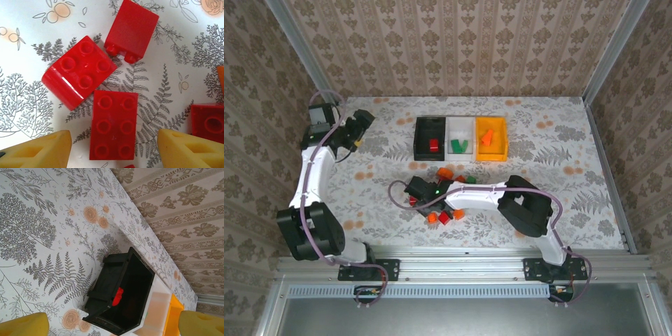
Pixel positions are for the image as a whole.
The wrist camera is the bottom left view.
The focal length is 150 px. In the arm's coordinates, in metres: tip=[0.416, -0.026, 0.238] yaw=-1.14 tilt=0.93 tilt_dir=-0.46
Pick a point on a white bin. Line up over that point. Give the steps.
White bin: at (158, 308)
Going straight down, the gripper lands at: (15, 292)
Offset right in the image ≈ 0.378 m
Offset up in the image ≈ -0.080 m
Image right, in the arm's axes = (cos(yaw), sin(yaw)) = (cos(-1.14), sin(-1.14)) = (0.418, -0.909)
Image up, in the arm's axes = (-sin(yaw), cos(yaw)) = (0.909, 0.418)
Move = offset right × image right + offset up × image up = 0.378 × (0.418, -0.909) + (-0.080) × (0.909, 0.418) = (0.085, -0.377) m
New position = tip + move = (0.416, -0.026) + (0.085, -0.377) = (0.501, -0.403) m
Length of the move = √(0.085² + (-0.377)²) = 0.386 m
Lined up before the move (within 0.02 m)? 0.386 ≥ 0.02, so no
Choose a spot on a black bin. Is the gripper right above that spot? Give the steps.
Black bin: at (101, 293)
Going straight down, the gripper lands at: (15, 292)
Offset right in the image ≈ 0.143 m
Offset up in the image ≈ -0.013 m
Image right, in the arm's axes = (cos(yaw), sin(yaw)) = (cos(-1.14), sin(-1.14)) = (0.418, -0.909)
Image up, in the arm's axes = (-sin(yaw), cos(yaw)) = (0.909, 0.418)
Move = offset right × image right + offset up × image up = 0.143 × (0.418, -0.909) + (-0.013) × (0.909, 0.418) = (0.048, -0.135) m
New position = tip + move = (0.416, -0.026) + (0.048, -0.135) = (0.464, -0.161) m
Length of the move = √(0.048² + (-0.135)²) = 0.143 m
Lined up (within 0.02 m)? 0.143 ≥ 0.02, so no
